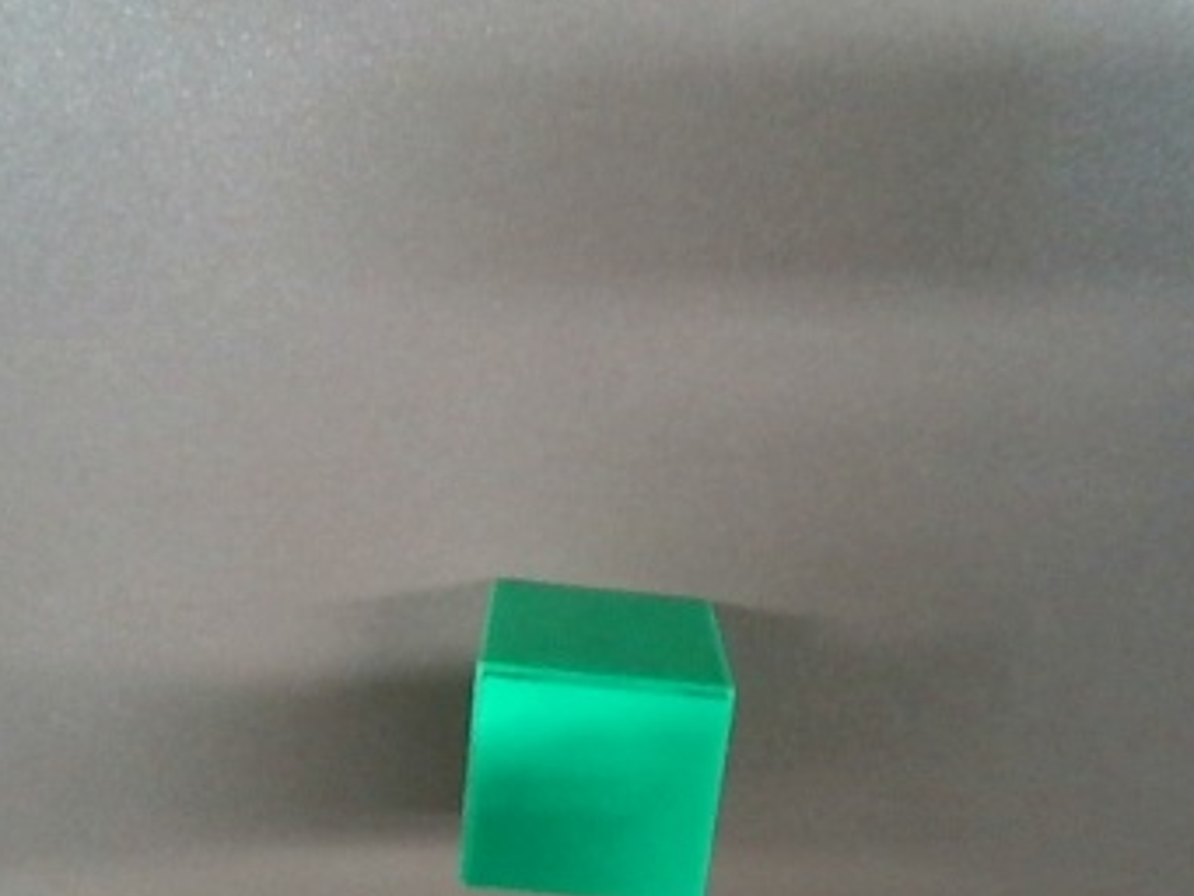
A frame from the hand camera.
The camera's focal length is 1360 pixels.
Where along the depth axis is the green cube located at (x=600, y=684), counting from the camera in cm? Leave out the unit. 18.4
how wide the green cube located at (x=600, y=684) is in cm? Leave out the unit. 3.5
